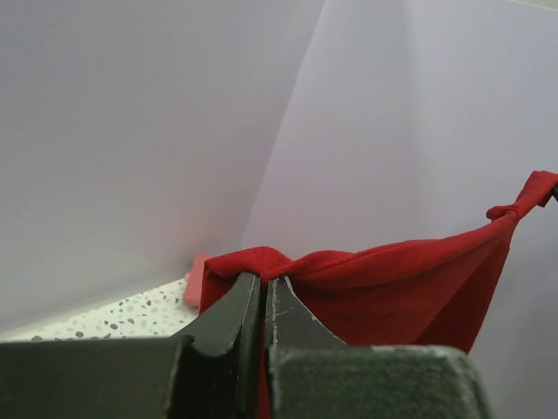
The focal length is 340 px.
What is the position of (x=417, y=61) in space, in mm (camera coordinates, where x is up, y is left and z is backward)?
(351, -309, -786)

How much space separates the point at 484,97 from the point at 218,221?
0.77 m

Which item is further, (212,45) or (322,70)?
(322,70)

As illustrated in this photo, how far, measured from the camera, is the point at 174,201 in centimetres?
88.2

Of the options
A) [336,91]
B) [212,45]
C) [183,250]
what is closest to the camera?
[212,45]

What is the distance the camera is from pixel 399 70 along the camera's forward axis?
0.81m

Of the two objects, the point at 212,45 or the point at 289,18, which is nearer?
the point at 212,45

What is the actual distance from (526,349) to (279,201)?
0.73 meters

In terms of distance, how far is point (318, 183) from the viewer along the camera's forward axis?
3.281 feet

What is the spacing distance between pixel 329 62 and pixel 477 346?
80.5cm

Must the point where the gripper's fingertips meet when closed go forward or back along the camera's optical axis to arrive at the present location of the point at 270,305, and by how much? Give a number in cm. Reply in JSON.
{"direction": "back", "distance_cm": 5.3}

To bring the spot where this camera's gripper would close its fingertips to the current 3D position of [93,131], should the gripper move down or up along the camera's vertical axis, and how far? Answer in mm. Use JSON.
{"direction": "up", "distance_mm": 175}

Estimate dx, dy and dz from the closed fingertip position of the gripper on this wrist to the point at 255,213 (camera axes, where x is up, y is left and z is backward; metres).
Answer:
(0.021, 0.090, -1.020)

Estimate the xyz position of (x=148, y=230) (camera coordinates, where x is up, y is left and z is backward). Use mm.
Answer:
(-47, 347, -866)

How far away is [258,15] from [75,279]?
73.6 centimetres

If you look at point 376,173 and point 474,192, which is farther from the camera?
point 376,173

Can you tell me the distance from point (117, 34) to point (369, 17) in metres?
0.59

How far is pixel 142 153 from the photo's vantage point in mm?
733

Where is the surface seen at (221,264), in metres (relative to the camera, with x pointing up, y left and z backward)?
(-0.022, 0.027, -0.144)

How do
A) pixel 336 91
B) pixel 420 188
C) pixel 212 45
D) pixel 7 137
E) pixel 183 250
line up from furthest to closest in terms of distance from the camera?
pixel 183 250 → pixel 336 91 → pixel 420 188 → pixel 212 45 → pixel 7 137

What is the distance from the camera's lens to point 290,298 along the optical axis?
0.327 feet

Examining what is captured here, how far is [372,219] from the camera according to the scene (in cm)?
90.9

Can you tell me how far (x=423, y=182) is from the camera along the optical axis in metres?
0.82

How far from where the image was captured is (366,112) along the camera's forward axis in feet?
2.89

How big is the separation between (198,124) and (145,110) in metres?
0.14

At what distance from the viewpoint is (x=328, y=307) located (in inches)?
6.57

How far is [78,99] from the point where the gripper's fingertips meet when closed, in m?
0.59
